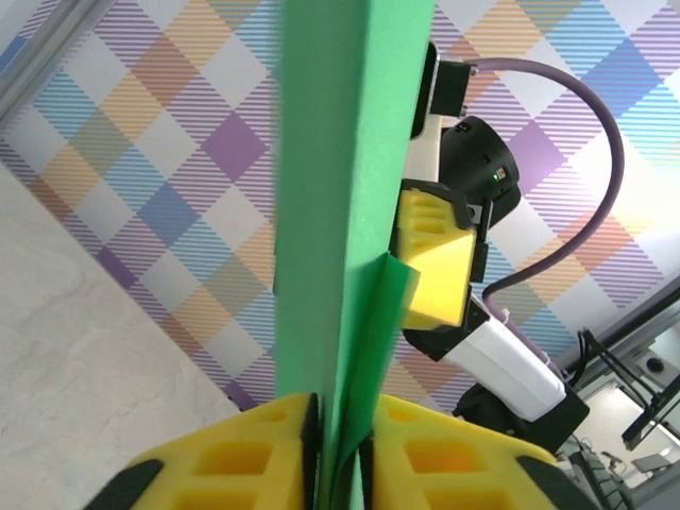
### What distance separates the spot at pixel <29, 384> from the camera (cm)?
approx. 46.5 cm

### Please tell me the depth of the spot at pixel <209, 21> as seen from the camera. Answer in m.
approx. 0.703 m

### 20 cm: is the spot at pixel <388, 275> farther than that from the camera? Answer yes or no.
no

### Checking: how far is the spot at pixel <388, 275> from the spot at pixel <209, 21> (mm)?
approx. 778 mm

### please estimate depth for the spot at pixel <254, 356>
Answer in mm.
approx. 800 mm

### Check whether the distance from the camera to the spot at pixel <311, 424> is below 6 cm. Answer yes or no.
no

